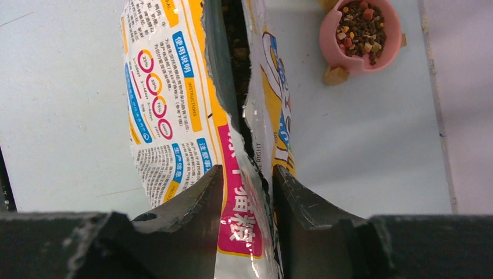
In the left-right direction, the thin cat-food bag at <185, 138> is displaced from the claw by 0.047 m to the left.
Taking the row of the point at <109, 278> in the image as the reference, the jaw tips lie above it.
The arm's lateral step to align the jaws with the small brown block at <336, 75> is 0.136 m to the right.
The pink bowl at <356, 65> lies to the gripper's right.
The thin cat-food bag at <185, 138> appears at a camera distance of 0.190 m.
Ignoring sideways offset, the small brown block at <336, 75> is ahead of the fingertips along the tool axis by 0.242 m.
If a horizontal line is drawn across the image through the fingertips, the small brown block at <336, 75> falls above it.
